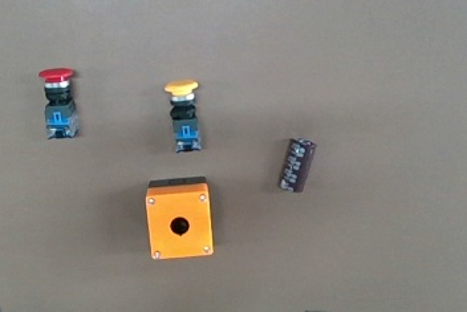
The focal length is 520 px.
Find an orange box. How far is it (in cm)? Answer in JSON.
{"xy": [178, 202], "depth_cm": 58.2}
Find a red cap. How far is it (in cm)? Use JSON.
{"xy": [60, 75], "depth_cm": 58.3}
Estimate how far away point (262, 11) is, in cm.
59.7
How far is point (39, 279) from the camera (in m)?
0.667
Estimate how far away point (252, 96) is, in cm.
61.9
